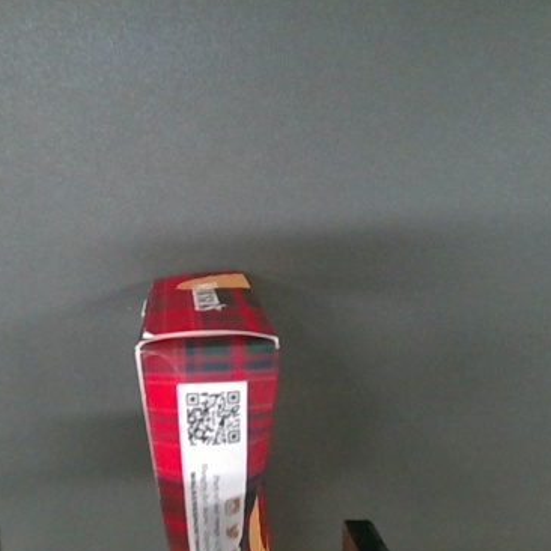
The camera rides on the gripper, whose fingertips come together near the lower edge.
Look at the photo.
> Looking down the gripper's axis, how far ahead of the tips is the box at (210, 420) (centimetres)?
0.7cm
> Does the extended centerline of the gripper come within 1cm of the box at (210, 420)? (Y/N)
N
